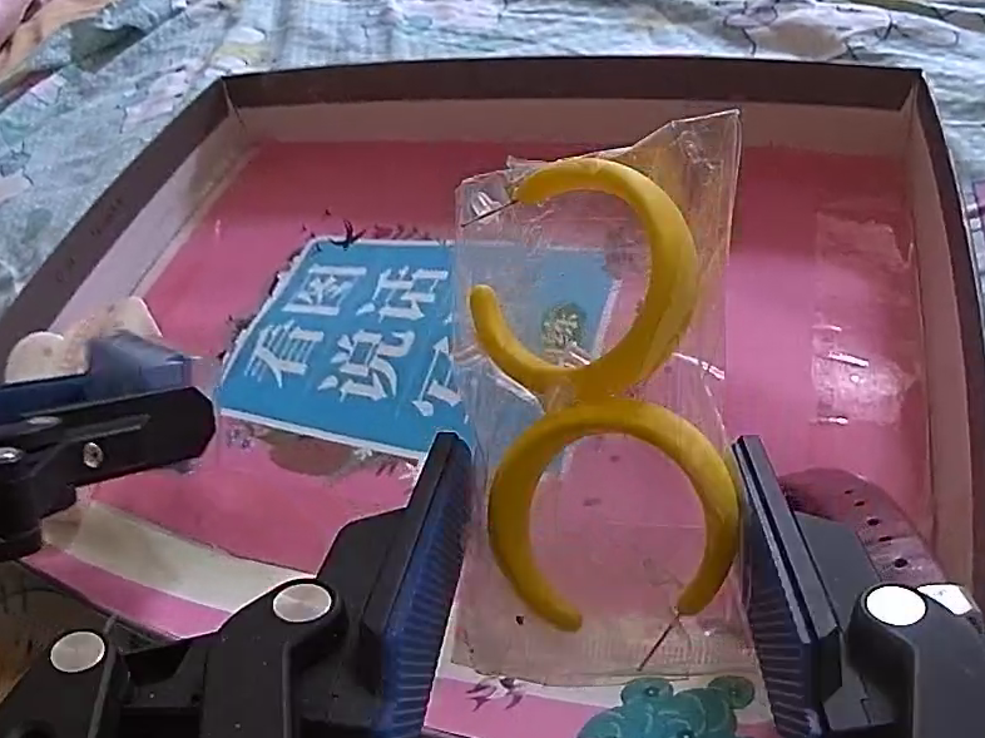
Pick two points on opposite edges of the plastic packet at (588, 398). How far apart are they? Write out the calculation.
Actual size ≈ 4.0 cm
Edge pixels: (464, 401), (722, 395)
Size in the image = √((722 - 464)² + (401 - 395)²) = 258 px
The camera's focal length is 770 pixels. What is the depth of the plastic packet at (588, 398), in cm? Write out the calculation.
Distance from the camera = focal length · actual size / size in the image = 770 · 4.0 / 258 = 11.9 cm
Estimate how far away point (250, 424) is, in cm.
21.6
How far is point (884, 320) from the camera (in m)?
0.216
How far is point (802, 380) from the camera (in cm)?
20.4
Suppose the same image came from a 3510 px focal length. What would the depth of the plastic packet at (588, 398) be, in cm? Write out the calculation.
Distance from the camera = focal length · actual size / size in the image = 3510 · 4.0 / 258 = 54.4 cm
